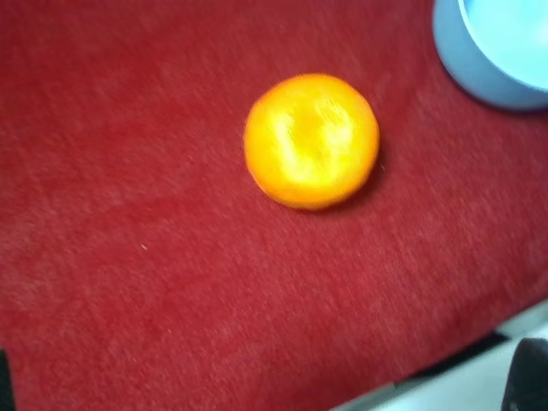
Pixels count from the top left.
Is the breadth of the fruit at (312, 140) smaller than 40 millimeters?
Nope.
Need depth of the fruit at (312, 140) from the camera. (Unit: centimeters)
30.8 centimeters.
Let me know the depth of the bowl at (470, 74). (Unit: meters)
0.349 meters.
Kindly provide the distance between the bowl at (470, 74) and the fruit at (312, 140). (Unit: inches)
4.5 inches.
